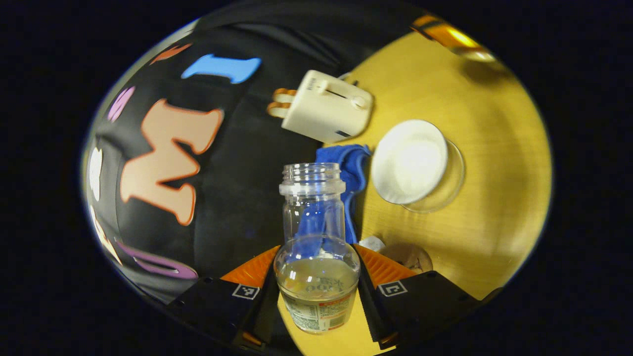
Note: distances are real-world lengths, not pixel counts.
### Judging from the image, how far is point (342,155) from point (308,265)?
217 mm

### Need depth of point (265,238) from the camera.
449 mm

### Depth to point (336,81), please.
268 mm

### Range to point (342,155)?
265 mm

